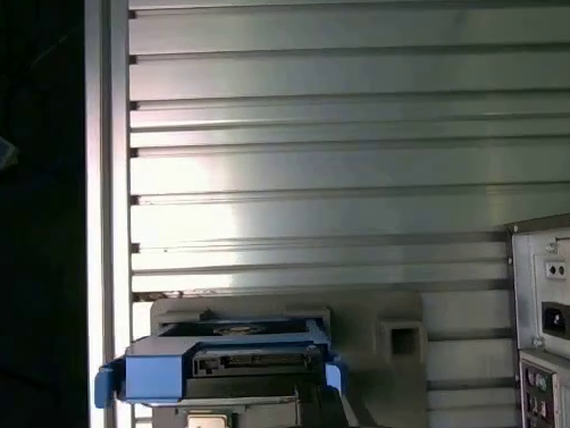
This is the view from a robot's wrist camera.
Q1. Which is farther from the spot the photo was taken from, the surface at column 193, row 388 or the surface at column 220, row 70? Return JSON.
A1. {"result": "surface at column 220, row 70"}

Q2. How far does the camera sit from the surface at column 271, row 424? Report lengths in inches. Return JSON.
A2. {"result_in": 13.4}

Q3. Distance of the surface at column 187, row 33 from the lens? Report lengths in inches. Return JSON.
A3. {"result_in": 15.2}

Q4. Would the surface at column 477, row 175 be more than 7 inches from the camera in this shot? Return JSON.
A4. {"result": true}

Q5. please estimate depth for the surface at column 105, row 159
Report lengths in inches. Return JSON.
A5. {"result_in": 14.7}

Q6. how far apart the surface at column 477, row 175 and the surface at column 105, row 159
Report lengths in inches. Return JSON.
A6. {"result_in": 12.2}

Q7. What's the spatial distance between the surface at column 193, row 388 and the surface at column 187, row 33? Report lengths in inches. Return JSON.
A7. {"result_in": 11.7}

